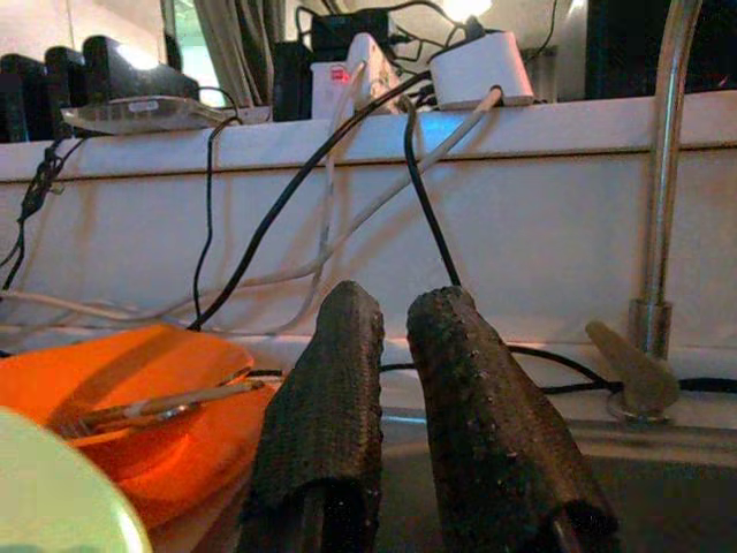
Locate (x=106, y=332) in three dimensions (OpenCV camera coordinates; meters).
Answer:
(-0.264, 0.065, 0.457)

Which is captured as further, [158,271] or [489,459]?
[158,271]

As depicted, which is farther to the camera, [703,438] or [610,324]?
[610,324]

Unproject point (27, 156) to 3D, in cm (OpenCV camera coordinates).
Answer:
(-34.4, -11.1, 45.7)

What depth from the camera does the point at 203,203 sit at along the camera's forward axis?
0.426m

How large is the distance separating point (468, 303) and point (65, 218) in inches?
19.69

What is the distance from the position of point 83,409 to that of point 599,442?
37.2cm

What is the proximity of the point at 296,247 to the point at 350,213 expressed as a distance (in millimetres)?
58

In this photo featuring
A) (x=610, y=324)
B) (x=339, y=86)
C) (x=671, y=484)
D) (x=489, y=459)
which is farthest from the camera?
(x=339, y=86)

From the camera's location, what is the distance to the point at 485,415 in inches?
2.51

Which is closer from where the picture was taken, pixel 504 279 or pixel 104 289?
pixel 504 279

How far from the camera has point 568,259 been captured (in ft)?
1.215

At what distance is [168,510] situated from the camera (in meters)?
0.253

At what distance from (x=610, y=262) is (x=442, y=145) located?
164 mm

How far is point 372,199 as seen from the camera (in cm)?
39.0

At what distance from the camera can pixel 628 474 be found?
0.304 metres

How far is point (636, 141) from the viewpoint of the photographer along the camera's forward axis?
0.338 m

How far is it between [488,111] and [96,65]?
405 millimetres

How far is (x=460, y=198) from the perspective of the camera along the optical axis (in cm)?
37.9

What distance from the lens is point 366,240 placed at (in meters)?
0.399

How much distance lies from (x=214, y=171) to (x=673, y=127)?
14.29 inches

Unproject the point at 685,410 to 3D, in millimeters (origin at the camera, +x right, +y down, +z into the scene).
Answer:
(239, 109, 345)

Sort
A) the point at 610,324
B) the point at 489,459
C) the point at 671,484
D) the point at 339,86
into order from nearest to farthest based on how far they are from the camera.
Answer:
the point at 489,459 → the point at 671,484 → the point at 610,324 → the point at 339,86
